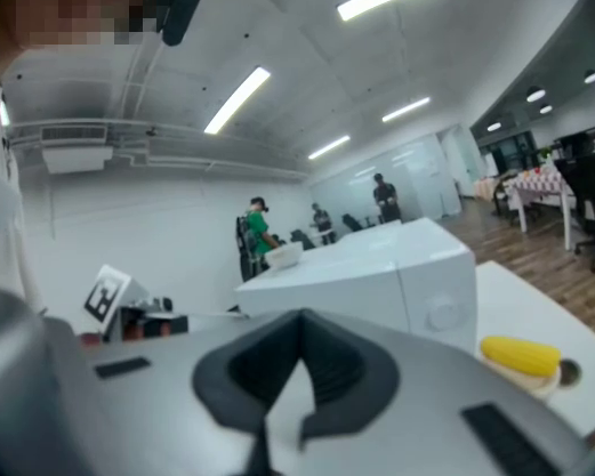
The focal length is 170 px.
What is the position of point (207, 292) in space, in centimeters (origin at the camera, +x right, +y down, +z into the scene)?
(-158.3, 97.9, 278.9)

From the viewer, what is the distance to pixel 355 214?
520.5 centimetres

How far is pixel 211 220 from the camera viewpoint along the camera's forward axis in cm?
318.0

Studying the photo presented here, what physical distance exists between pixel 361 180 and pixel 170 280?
5.364m

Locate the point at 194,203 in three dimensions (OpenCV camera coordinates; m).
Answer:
(-1.970, -0.636, 2.976)

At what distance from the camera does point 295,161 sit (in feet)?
18.029

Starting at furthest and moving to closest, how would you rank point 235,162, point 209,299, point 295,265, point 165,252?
point 235,162 → point 209,299 → point 165,252 → point 295,265

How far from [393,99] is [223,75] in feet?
14.111

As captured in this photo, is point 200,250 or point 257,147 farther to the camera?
point 257,147

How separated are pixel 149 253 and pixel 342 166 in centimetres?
544.4

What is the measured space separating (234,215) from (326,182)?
3384 mm

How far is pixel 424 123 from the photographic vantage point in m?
3.536

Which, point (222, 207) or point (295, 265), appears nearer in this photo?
point (295, 265)

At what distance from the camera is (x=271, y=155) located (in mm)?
4618

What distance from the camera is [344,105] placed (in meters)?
3.712

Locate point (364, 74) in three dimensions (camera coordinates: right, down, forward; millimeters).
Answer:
(1451, -3495, 2648)

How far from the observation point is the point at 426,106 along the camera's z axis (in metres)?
3.359

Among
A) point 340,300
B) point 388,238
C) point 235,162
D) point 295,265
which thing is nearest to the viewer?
point 340,300

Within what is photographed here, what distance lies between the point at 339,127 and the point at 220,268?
16.331 ft

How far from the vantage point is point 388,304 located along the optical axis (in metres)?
0.237

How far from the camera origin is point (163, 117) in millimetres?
2134

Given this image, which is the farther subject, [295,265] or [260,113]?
[260,113]

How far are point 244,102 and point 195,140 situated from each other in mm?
1236
